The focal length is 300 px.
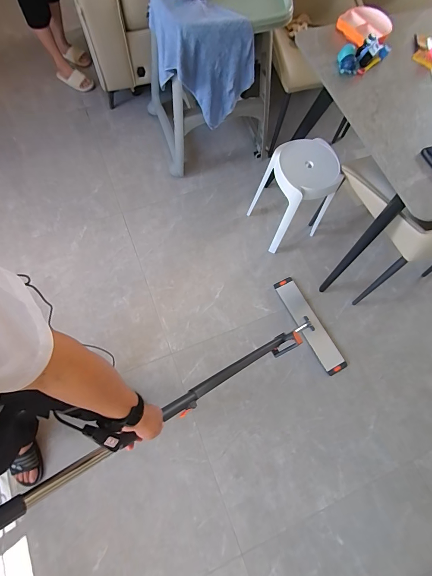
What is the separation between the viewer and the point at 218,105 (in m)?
1.27

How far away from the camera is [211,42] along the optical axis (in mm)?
1049

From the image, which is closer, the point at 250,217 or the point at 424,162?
the point at 424,162

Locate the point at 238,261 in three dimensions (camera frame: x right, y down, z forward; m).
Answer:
(0.120, -0.143, 1.580)

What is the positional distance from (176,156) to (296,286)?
0.94 meters

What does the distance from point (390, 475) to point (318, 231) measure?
1186 millimetres

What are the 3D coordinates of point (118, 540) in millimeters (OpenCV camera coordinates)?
(-375, 966, 1131)

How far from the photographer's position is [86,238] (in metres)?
1.52

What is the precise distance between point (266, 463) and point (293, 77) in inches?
69.14

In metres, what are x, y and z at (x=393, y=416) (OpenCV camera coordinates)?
(0.792, 0.573, 1.313)

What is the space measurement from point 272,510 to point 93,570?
2.313 feet

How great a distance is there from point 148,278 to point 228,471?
3.043 feet

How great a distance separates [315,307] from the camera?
4.865 ft

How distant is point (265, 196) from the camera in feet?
5.38

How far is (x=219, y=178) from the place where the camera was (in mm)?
1688

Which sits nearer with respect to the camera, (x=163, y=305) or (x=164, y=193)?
(x=163, y=305)

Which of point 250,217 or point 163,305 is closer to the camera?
point 163,305

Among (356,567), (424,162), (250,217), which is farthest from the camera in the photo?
(250,217)

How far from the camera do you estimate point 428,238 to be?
3.220 feet

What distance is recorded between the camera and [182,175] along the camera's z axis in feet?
5.53

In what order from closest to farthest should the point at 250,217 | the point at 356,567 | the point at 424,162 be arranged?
the point at 424,162, the point at 356,567, the point at 250,217

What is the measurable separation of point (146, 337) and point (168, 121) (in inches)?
56.88

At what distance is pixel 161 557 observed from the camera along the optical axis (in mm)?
1123
